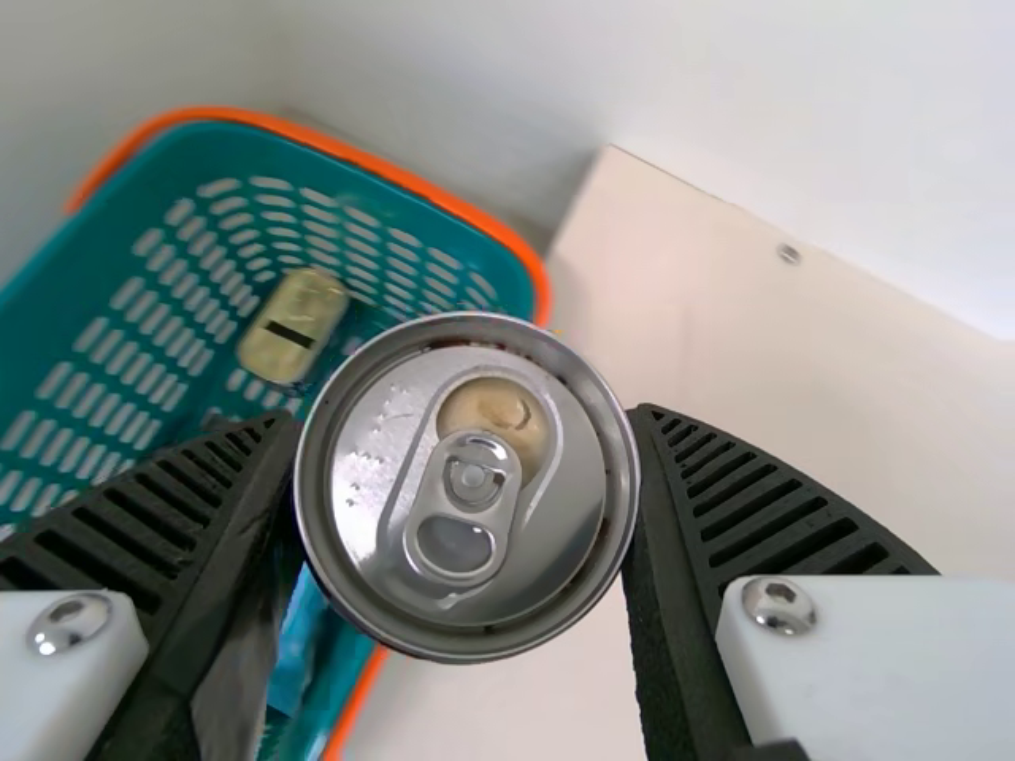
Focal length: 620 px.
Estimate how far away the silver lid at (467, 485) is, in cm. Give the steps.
Real span ≈ 5.7 cm
Edges: (467, 314), (467, 660)
Span in the image = 660 - 314 = 346 px
Distance from the camera = focal length · real span / span in the image = 620 · 5.7 / 346 = 10.2 cm
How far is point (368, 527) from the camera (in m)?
0.100
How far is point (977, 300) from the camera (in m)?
0.467
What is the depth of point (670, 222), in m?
0.477
